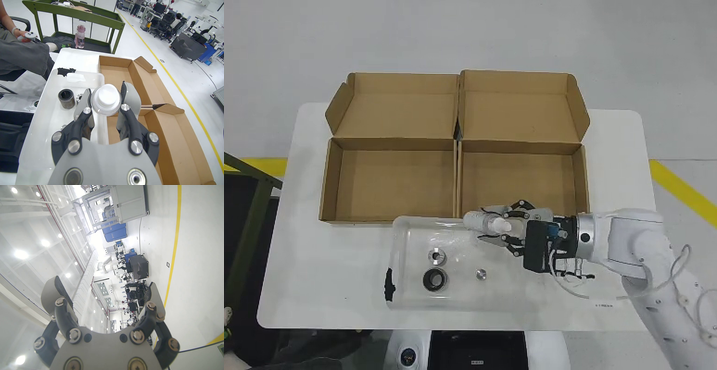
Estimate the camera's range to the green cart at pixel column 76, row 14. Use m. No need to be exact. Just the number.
0.6
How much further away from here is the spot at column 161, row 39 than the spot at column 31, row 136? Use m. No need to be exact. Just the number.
3.4
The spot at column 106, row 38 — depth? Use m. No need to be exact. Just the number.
2.0
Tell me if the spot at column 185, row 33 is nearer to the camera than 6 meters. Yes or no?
yes
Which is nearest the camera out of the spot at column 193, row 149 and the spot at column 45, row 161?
spot at column 45, row 161
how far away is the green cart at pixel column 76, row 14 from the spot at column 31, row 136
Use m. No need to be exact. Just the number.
0.7
